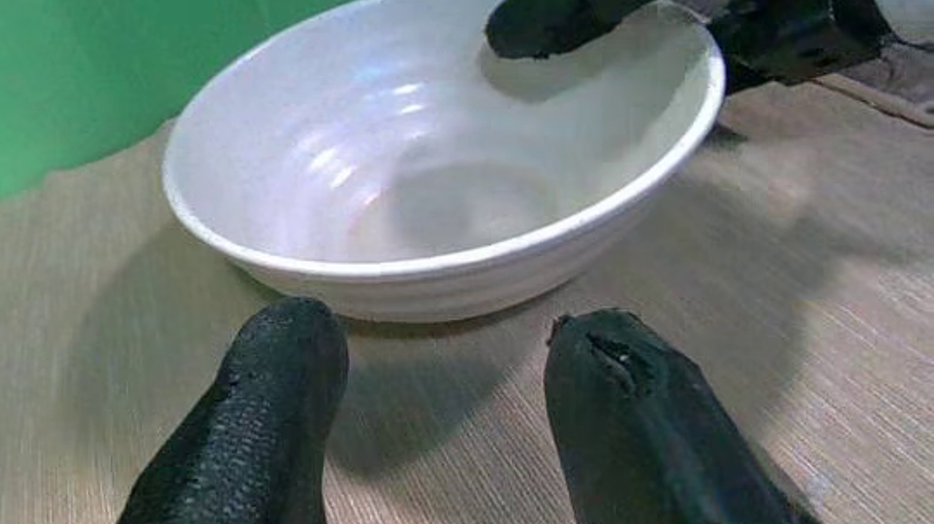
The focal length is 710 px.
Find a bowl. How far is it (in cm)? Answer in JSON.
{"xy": [415, 189], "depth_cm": 27.6}
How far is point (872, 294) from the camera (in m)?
0.20
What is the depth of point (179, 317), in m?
0.27
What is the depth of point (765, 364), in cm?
19.5
